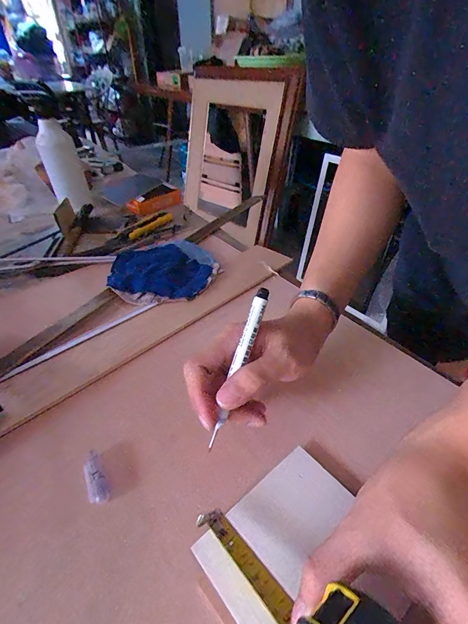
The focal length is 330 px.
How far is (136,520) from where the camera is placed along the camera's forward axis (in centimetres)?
24.6

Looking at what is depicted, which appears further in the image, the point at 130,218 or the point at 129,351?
the point at 130,218

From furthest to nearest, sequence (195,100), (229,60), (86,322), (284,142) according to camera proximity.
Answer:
(229,60)
(195,100)
(284,142)
(86,322)

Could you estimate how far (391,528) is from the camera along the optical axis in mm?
178

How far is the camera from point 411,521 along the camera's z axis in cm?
17.5

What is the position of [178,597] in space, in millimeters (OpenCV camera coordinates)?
(-35, 181, 209)

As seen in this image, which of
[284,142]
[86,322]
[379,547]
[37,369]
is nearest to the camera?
[379,547]

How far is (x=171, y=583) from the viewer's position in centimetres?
21.5

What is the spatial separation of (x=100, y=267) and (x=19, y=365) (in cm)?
22.7

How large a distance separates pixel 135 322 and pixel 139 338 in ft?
0.096

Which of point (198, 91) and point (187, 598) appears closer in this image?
point (187, 598)

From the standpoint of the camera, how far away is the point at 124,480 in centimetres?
26.9

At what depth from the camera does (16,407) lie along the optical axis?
325mm

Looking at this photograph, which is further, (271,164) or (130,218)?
(271,164)

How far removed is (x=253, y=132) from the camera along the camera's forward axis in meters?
2.072

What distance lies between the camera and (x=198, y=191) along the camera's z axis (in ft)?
6.928

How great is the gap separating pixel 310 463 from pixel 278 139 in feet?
5.449

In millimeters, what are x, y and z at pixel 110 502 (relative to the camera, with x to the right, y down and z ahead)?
(-95, 147, 255)

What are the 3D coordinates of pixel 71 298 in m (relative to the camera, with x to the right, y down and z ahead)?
(-0.262, -0.022, 0.534)

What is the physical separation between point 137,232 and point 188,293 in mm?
214

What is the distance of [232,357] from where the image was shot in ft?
0.834

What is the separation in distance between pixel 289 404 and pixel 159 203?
54.3 centimetres

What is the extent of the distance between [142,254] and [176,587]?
424 mm
